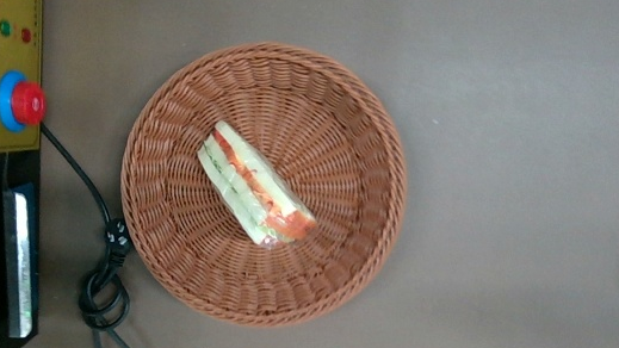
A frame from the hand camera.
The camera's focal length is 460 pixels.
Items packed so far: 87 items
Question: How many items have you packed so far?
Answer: I have packed 87 items so far.

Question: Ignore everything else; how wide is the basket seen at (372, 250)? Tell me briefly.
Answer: Side to side, the width of the basket seen at (372, 250) is about 29.0 cm.

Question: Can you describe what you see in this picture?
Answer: A wrapped sandwich sits in a round woven basket on a plain grey-brown surface, with a black cable and part of a device with a red button at the left edge.

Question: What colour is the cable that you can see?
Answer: Black

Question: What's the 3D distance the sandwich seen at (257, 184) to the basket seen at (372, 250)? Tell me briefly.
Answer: The sandwich seen at (257, 184) and the basket seen at (372, 250) are 14.9 cm apart.

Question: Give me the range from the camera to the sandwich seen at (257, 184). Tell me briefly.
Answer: The depth of the sandwich seen at (257, 184) is 42.8 cm.

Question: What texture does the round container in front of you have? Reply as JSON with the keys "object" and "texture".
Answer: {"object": "round container", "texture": "woven wicker"}

